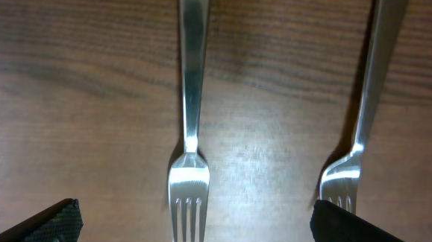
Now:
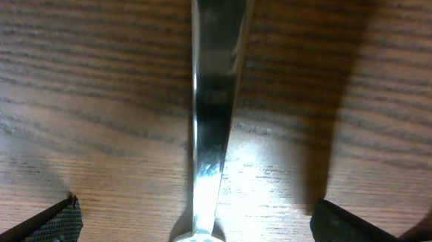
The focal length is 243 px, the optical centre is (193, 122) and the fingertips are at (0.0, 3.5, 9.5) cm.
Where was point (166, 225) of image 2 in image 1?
[166, 155]
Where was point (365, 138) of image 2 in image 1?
[288, 81]
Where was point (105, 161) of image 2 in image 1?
[126, 103]
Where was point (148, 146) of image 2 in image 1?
[154, 89]
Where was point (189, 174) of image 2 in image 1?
[180, 111]
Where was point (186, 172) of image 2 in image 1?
[178, 109]
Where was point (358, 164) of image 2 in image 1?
[287, 101]
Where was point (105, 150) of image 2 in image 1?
[127, 93]
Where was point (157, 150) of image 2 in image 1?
[160, 92]
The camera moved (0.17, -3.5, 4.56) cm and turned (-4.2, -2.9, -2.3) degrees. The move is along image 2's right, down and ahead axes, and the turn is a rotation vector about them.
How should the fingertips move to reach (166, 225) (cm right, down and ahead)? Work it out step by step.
In image 1: (166, 155)
Lens distortion: small
Without the rotation = (166, 155) rotated by (4.2, 2.9, 2.3) degrees = (178, 136)
Disparity in y = 136 - 225 = -89 px
Pixels from centre = 136 - 122 = 14 px
Depth = (focal length · move down - pixels from centre · move ahead) / disparity = (243 · (-3.5) - 14 · 4.56) / (-89) = (-850.5 - 63.84) / (-89) = -914.34 / (-89) = 10.3 cm
Right of the camera = (x - centre x) · depth / focal length = (166 - 193) · 10.3 / 243 = -1.1 cm
Down from the camera = (y - centre y) · depth / focal length = (225 - 122) · 10.3 / 243 = 4.4 cm
From the fingertips = (right, down, depth) - fingertips = (-1.1, 4.4, 10.3) - (0.0, 3.5, 9.5) = (-1.1, 0.9, 0.8) cm
Would the fingertips close on that exact spot? maybe
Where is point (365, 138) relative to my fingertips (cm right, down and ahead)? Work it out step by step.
In image 1: (288, 81)
Lens distortion: small
Without the rotation = (288, 81) rotated by (4.2, 2.9, 2.3) degrees = (306, 66)
Disparity in y = 66 - 138 = -72 px
Pixels from centre = 66 - 122 = -56 px
Depth = (focal length · move down - pixels from centre · move ahead) / disparity = (243 · (-3.5) - (-56) · 4.56) / (-72) = (-850.5 - (-255.36)) / (-72) = -595.14 / (-72) = 8.3 cm
Right of the camera = (x - centre x) · depth / focal length = (365 - 193) · 8.3 / 243 = 5.9 cm
Down from the camera = (y - centre y) · depth / focal length = (138 - 122) · 8.3 / 243 = 0.5 cm
From the fingertips = (right, down, depth) - fingertips = (5.9, 0.5, 8.3) - (0.0, 3.5, 9.5) = (5.9, -3.0, -1.2) cm
Would the fingertips close on that exact spot? no
